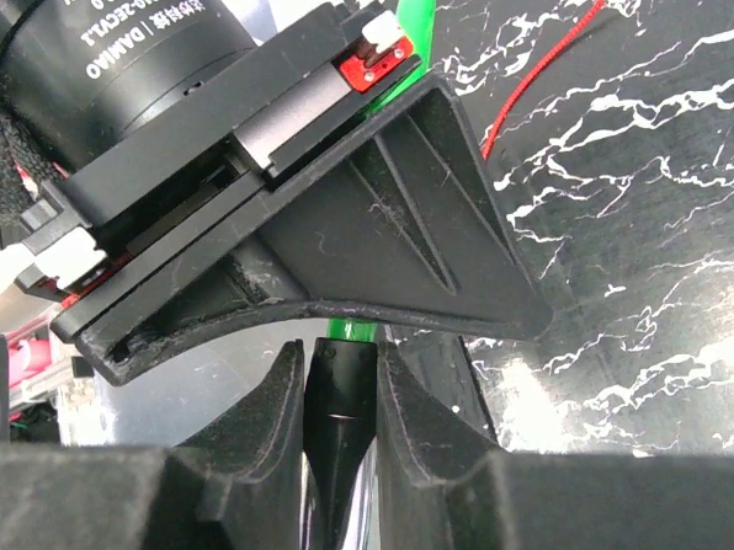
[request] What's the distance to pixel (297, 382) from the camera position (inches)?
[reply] The camera is 4.3 inches from pixel (297, 382).
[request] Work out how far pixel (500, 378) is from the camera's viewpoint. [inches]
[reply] Maybe 18.4 inches.
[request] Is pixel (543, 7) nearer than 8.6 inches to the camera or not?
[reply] no
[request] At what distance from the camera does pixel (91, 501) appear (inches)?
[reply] Around 1.2 inches.
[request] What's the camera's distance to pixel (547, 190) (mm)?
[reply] It's about 471 millimetres away.
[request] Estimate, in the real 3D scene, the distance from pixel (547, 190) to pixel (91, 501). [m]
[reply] It comes to 0.480 metres.
